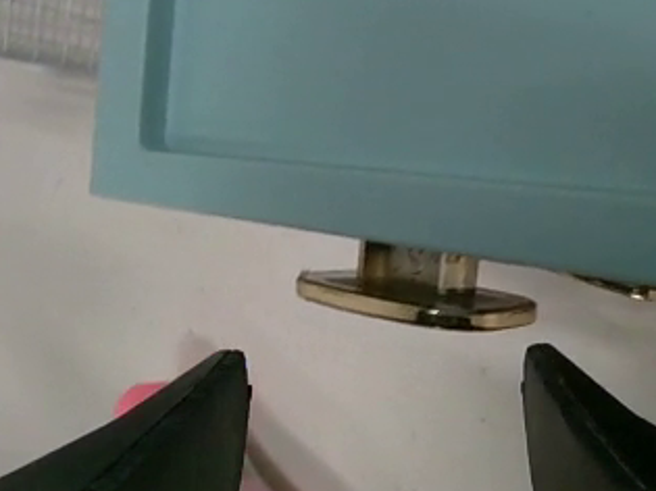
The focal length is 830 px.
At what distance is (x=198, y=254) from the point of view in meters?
0.359

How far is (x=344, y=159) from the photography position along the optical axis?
0.100m

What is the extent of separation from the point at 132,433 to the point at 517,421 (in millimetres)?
168

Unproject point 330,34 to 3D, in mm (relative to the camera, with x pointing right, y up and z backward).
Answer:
(0, 26, -102)

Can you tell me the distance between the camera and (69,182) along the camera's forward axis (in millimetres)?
433

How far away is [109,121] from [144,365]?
27.0 centimetres

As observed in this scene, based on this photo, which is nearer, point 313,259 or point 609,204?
point 609,204

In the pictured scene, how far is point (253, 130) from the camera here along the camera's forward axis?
0.371 feet

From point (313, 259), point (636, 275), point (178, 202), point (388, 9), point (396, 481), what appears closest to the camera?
point (636, 275)

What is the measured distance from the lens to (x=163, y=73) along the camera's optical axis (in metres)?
0.126

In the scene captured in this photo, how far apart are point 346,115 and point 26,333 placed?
406mm

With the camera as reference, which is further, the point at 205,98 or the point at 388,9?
the point at 205,98

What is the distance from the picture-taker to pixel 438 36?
9.0cm

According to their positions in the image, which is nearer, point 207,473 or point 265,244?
point 207,473

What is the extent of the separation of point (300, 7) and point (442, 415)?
18.8 cm

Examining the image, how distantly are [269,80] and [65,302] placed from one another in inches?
13.86

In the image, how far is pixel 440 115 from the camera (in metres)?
0.090

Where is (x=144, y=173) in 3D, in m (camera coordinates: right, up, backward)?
(-0.027, 0.011, -0.125)

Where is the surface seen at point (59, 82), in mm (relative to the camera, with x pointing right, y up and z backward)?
(-138, 84, -442)

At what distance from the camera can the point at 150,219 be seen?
383 mm

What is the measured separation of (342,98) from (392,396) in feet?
0.644

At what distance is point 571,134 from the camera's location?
0.078 meters

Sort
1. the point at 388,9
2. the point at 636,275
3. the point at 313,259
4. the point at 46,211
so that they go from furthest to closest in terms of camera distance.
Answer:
the point at 46,211, the point at 313,259, the point at 388,9, the point at 636,275
